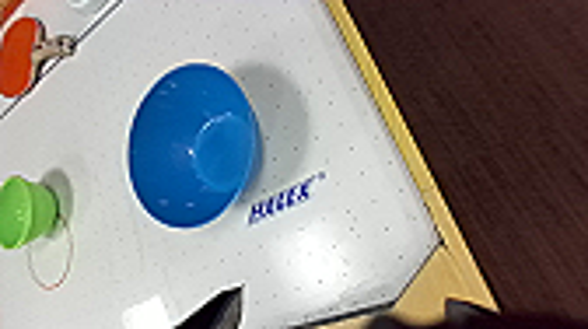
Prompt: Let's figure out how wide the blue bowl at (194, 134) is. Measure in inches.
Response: My estimate is 5.4 in.

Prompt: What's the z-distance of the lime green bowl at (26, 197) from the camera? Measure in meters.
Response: Roughly 0.484 m from the viewpoint.

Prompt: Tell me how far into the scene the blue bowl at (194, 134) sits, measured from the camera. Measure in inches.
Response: The blue bowl at (194, 134) sits about 14.6 in away.

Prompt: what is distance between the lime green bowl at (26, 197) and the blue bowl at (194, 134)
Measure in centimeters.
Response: 32.6 cm or so.

